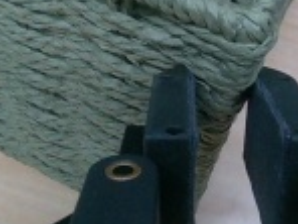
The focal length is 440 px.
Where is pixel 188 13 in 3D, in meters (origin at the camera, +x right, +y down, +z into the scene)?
(0.008, -0.020, 0.088)

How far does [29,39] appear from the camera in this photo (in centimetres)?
12.2

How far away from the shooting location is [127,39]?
9.9 centimetres

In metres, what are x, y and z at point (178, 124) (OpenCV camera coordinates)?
(0.005, 0.002, 0.077)

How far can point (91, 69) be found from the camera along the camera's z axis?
0.117 m

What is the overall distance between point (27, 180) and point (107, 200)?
0.443 feet

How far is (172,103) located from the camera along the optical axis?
0.273 feet

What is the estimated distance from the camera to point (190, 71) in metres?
0.096

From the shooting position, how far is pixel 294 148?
7.4 centimetres

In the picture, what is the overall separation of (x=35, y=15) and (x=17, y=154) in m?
0.091

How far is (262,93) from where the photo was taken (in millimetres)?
91

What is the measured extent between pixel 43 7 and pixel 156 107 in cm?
4.3

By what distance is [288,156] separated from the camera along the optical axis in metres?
0.075

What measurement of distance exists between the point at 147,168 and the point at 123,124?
0.197 feet
